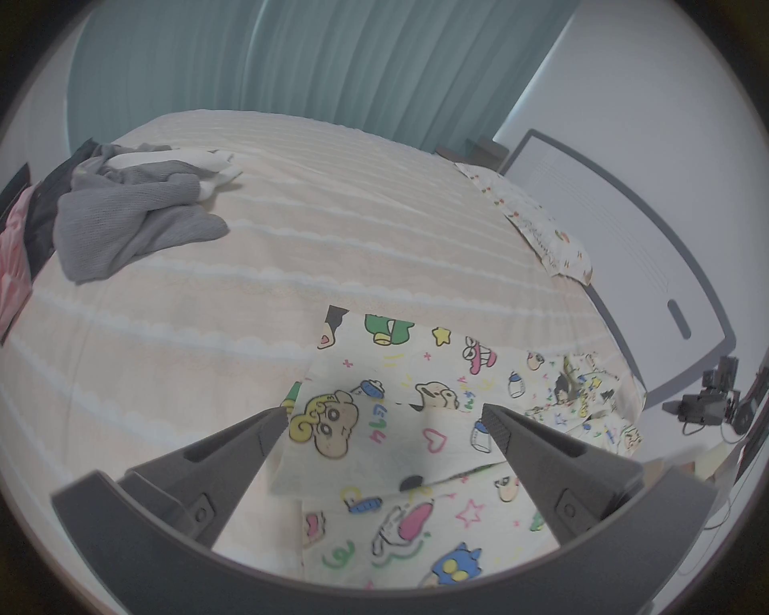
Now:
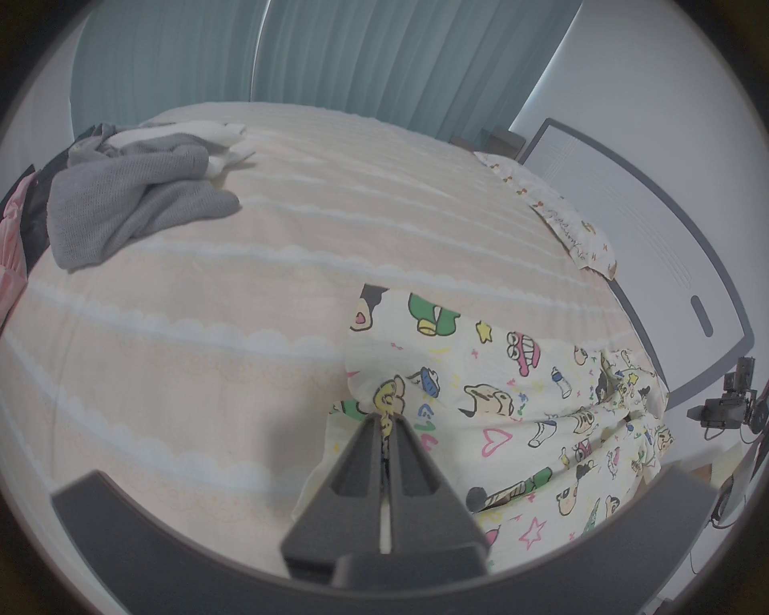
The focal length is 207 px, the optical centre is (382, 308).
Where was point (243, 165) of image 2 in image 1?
[231, 186]
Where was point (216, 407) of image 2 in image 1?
[211, 395]
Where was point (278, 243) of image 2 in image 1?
[260, 264]
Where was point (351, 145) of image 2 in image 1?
[332, 162]
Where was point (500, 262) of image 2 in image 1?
[460, 275]
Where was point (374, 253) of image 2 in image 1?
[340, 272]
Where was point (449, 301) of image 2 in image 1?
[404, 312]
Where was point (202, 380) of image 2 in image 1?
[200, 375]
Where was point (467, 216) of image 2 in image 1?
[435, 231]
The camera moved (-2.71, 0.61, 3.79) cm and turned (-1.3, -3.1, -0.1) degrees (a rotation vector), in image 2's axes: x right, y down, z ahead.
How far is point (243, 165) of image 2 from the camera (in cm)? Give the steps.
Match in image 1: (231, 186)
Lens distortion: too large to triangulate
Estimated depth ≈ 23.1 cm
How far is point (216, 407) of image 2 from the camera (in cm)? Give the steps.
Match in image 1: (211, 395)
Lens distortion: too large to triangulate
Estimated depth ≈ 9.0 cm
